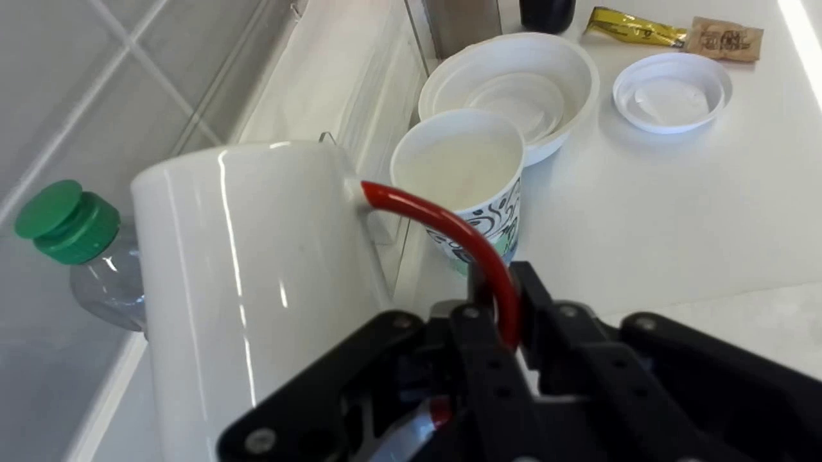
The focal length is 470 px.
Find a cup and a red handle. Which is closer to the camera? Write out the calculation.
Cup: pixel (458, 159), depth ≈ 33.5 cm
Red handle: pixel (386, 197), depth ≈ 15.3 cm
Depths: 15.3 < 33.5
Closer to the camera: red handle
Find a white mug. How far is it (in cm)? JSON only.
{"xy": [264, 283], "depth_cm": 13.0}
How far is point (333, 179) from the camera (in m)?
0.148
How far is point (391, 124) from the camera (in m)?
0.404
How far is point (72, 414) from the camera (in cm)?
27.3
